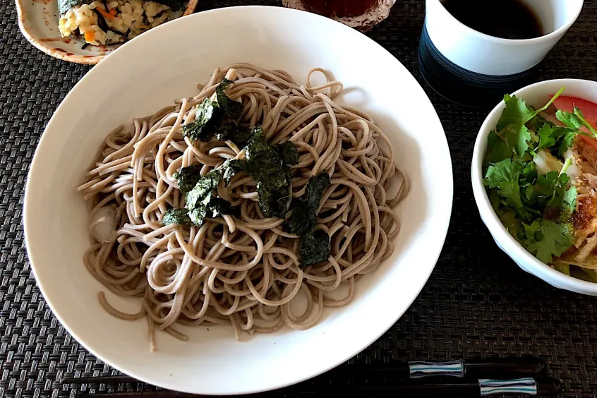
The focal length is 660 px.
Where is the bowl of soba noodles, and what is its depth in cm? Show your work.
Position in the image: (238, 200)
Edge pixels: (34, 271), (443, 133)
Size in the image = √((443 - 34)² + (271 - 133)²) = 432 px
True size ≈ 21.2 cm
Distance from the camera = focal length × true size / size in the image = 660 × 21.2 / 432 = 32.4 cm
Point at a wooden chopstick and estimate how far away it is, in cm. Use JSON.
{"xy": [351, 391], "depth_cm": 30.5}
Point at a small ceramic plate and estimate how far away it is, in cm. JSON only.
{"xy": [47, 8], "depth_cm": 40.3}
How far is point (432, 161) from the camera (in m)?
0.324
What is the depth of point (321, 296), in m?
0.314
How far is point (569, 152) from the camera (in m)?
0.316
